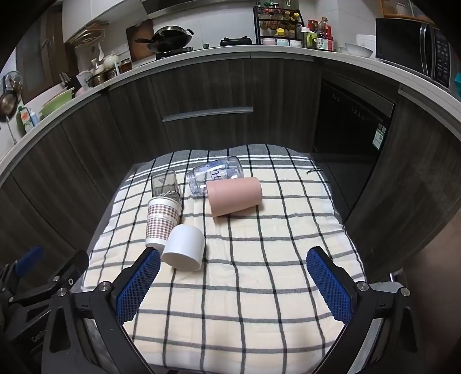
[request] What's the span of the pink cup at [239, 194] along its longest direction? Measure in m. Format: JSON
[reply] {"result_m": 0.107}
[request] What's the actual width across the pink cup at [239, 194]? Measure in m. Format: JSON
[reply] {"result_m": 0.065}
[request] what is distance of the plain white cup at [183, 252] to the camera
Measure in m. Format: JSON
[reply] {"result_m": 0.257}
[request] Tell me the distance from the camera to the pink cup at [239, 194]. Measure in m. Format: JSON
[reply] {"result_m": 0.345}
